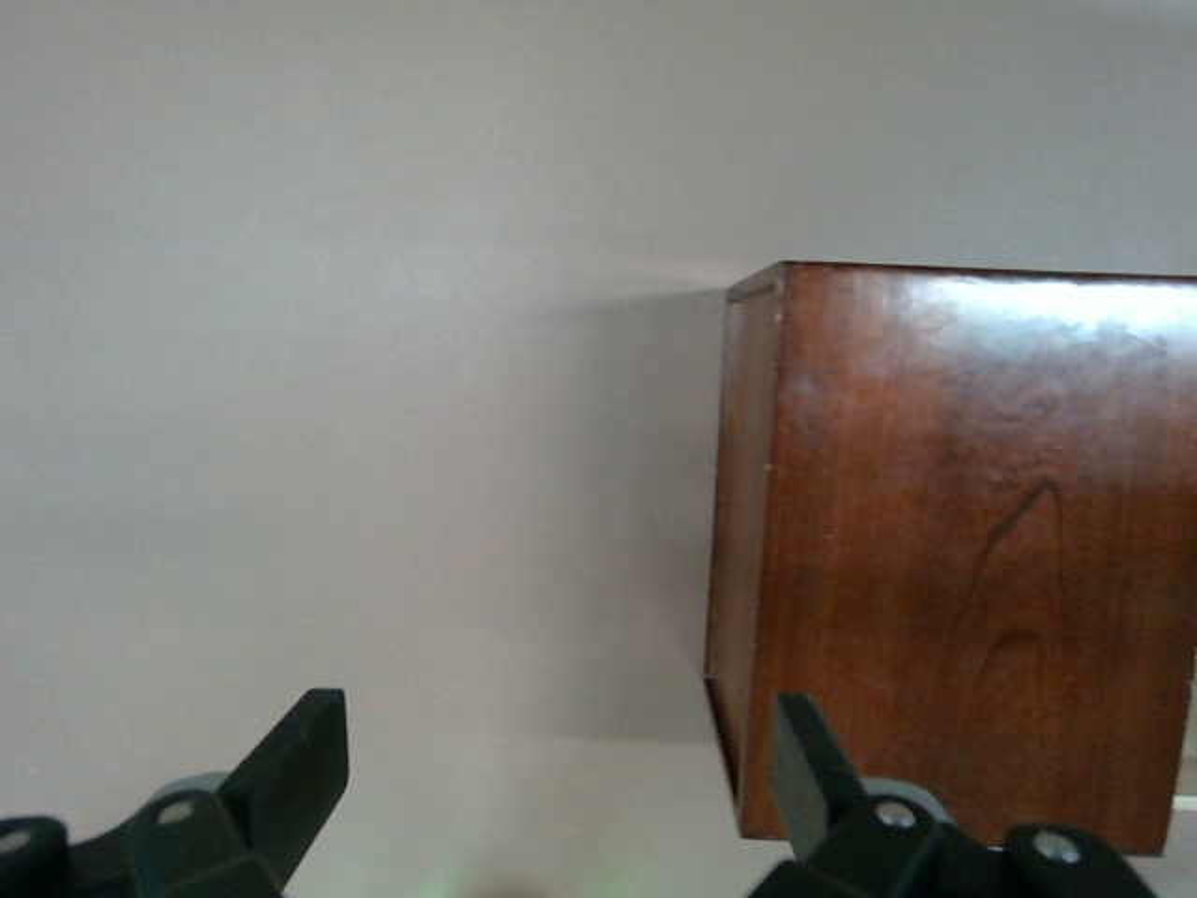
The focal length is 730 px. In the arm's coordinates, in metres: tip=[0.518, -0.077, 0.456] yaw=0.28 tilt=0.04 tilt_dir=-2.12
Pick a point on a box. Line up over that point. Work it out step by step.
Box: pixel (954, 543)
Where the gripper would land: (609, 467)
Error right in the picture ≈ 0.201 m
Error up in the picture ≈ -0.019 m
Picture right, in the arm's axes = (cos(yaw), sin(yaw)) = (cos(0.28), sin(0.28)) = (0.961, 0.276)
Picture up, in the arm's axes = (-sin(yaw), cos(yaw)) = (-0.276, 0.961)
Move = error right · picture right + error up · picture up = 0.201 · (0.961, 0.276) + (-0.019) · (-0.276, 0.961) = (0.198, 0.037) m
New position = tip + move = (0.518, -0.077) + (0.198, 0.037) = (0.716, -0.040) m
Distance to move = √(0.198² + 0.037²) = 0.201 m
Lined up before the move (within 0.02 m)? 0.201 ≥ 0.02, so no
